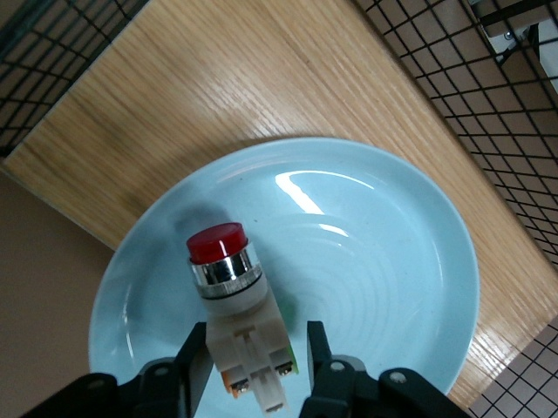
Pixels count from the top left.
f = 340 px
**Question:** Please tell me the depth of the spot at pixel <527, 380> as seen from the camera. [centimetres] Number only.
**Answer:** 21.4

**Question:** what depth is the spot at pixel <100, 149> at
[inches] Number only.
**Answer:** 5.4

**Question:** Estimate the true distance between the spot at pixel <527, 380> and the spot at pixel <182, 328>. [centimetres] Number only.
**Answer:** 21.7

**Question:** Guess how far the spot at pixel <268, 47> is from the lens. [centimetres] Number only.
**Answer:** 14.3

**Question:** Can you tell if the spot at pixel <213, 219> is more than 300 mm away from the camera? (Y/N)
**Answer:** N

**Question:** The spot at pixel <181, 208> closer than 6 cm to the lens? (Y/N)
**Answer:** N

